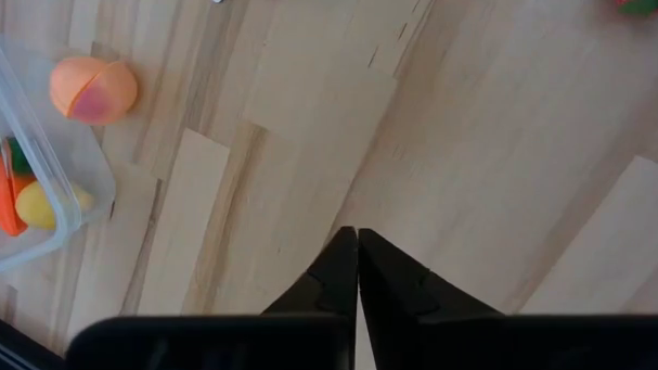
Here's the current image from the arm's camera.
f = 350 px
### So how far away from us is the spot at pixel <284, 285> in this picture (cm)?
approximately 28.1 centimetres

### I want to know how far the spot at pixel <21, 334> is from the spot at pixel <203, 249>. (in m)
approximately 0.280 metres

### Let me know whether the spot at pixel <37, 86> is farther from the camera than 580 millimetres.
no

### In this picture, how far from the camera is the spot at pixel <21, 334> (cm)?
approximately 38.5 centimetres

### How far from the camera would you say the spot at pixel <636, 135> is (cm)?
approximately 19.6 centimetres

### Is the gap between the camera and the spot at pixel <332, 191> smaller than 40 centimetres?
yes

